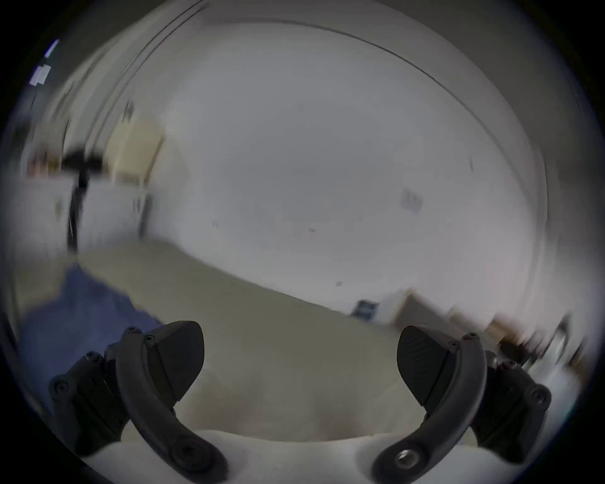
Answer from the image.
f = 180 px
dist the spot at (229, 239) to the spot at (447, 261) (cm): 190
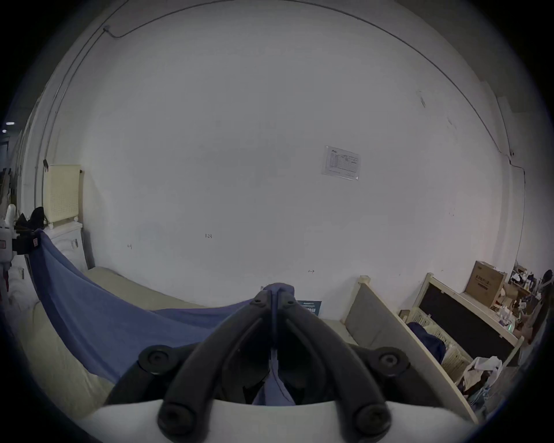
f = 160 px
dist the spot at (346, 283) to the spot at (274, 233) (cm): 57
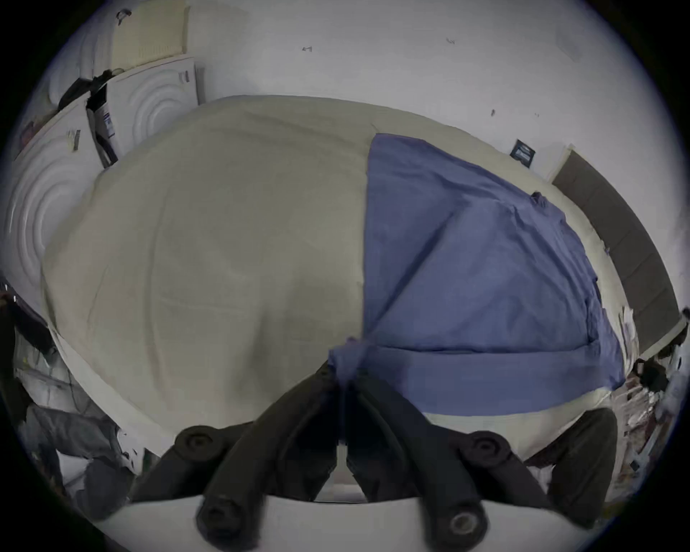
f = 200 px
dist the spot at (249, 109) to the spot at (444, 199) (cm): 64
